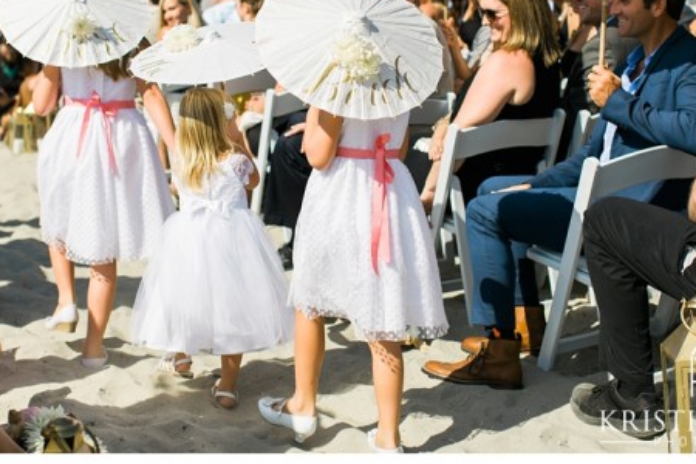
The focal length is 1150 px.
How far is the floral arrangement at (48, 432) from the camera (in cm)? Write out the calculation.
Edge pixels: (8, 431), (93, 433)
Actual span: about 23.0 cm
Apparent span = sqrt((93 - 8)^2 + (433 - 431)^2) = 85 px
Distance from the camera = focal length * actual span / apparent span = 1150 * 23.0 / 85 = 311.2 cm
